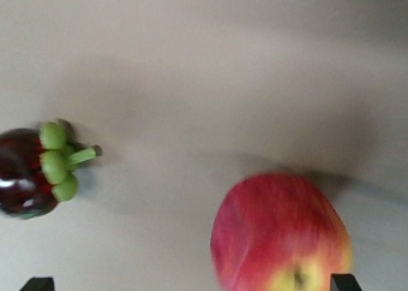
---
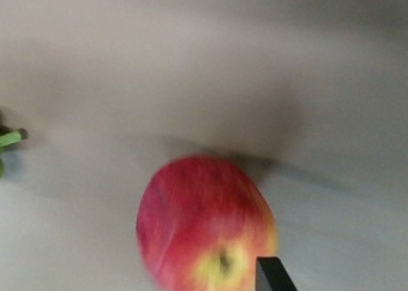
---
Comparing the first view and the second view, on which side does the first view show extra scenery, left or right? Left.
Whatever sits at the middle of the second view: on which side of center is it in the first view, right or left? Right.
